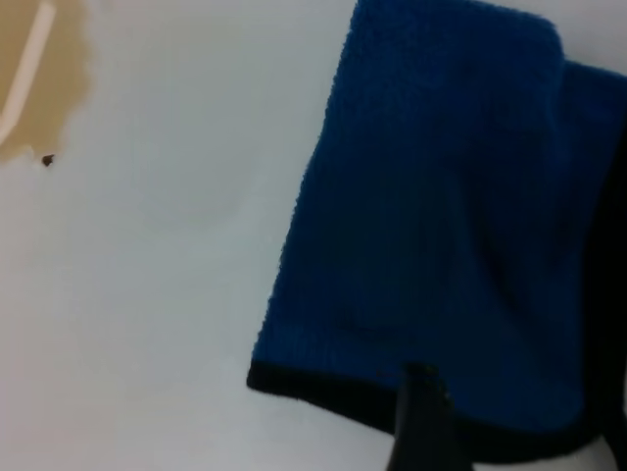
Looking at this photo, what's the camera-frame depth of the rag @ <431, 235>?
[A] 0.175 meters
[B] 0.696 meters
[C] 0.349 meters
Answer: [A] 0.175 meters
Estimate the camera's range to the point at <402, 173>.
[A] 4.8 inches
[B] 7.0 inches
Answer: [B] 7.0 inches
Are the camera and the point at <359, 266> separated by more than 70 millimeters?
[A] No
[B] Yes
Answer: [B] Yes
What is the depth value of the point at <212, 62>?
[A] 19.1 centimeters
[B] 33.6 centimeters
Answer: [A] 19.1 centimeters
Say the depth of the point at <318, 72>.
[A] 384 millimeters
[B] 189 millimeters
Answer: [B] 189 millimeters
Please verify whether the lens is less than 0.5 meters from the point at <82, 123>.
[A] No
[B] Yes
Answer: [B] Yes
